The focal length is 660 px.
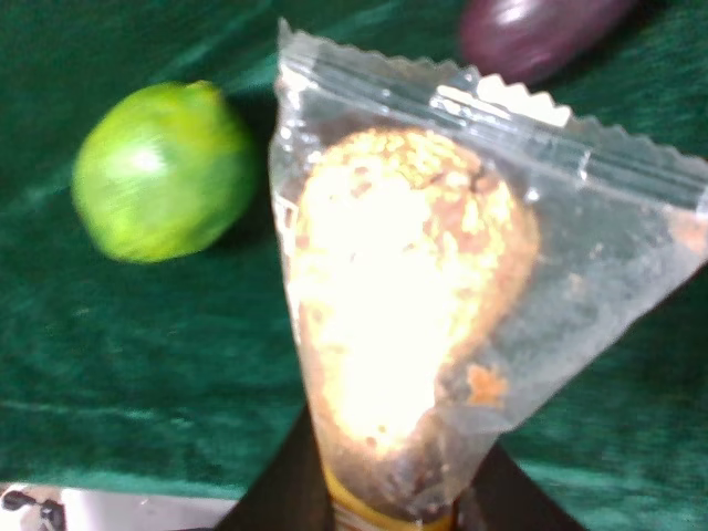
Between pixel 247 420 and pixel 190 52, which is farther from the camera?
pixel 247 420

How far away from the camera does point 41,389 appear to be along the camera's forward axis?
380 millimetres

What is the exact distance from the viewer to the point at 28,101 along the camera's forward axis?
1.032 feet

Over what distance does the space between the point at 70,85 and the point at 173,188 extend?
0.095m

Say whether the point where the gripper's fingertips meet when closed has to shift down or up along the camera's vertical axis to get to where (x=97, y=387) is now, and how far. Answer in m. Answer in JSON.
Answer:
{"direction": "down", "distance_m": 0.035}

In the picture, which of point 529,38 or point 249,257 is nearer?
point 529,38

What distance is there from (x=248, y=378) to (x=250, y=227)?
0.280 feet

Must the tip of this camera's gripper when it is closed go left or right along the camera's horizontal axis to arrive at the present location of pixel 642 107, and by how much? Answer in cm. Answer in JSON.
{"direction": "right", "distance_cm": 11.4}

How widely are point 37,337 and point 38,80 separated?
13.9 cm

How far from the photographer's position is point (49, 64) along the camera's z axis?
307 millimetres

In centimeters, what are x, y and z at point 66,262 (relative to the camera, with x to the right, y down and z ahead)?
(-14.6, -0.4, 34.5)

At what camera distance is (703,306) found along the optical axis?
29.8 centimetres

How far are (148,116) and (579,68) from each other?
171 mm

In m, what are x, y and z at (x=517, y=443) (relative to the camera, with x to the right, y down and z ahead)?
(0.084, 0.087, 0.339)

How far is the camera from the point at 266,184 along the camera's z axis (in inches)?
12.29

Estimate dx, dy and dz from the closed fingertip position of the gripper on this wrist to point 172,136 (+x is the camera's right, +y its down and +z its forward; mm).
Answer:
(-73, -81, 133)

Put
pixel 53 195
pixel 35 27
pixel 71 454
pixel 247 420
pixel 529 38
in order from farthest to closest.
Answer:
pixel 247 420 > pixel 53 195 > pixel 35 27 > pixel 529 38 > pixel 71 454

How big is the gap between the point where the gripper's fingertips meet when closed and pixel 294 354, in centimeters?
22.8

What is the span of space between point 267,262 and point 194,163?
8.2cm

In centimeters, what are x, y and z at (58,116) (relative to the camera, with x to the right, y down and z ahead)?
(-13.7, -7.2, 31.5)

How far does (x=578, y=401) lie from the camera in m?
0.325

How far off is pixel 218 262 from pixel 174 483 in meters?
0.146

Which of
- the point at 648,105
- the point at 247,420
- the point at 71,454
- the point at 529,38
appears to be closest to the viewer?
the point at 71,454

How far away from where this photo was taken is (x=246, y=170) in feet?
0.890

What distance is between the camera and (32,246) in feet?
1.130

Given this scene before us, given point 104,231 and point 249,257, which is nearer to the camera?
point 104,231

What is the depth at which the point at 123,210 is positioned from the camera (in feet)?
0.867
